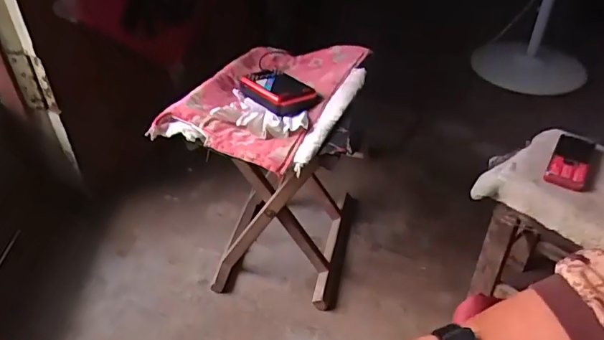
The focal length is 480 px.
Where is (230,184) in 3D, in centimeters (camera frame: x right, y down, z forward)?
(-16.7, 3.4, 111.7)

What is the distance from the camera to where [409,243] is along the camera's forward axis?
1007 mm

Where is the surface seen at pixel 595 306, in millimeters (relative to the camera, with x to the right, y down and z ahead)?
(196, 91, 319)

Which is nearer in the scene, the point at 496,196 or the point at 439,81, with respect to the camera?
the point at 496,196

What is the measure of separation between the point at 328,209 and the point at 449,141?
1.495ft

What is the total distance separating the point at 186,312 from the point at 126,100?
0.53 meters

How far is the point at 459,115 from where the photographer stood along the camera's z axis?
49.49 inches

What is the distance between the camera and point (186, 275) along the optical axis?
3.189ft

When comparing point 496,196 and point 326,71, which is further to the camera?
point 326,71

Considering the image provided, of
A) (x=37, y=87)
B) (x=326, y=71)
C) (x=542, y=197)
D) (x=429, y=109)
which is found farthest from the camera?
(x=429, y=109)

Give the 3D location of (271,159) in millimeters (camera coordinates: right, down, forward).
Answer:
(-43, -15, 671)

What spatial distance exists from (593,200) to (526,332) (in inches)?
16.45

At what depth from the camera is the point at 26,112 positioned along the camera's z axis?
99.1 centimetres

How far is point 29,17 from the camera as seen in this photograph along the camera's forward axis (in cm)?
86.4

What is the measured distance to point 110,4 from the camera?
3.352ft

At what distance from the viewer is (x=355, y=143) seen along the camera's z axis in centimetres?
120.5

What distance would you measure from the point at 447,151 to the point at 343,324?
1.901ft

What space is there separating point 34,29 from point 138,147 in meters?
0.32

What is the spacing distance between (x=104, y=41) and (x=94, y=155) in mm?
254

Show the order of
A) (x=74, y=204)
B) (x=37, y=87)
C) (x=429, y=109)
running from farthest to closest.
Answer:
(x=429, y=109)
(x=74, y=204)
(x=37, y=87)

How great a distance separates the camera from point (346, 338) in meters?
0.85

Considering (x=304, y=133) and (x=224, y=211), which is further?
(x=224, y=211)

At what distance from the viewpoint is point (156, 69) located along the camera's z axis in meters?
1.17
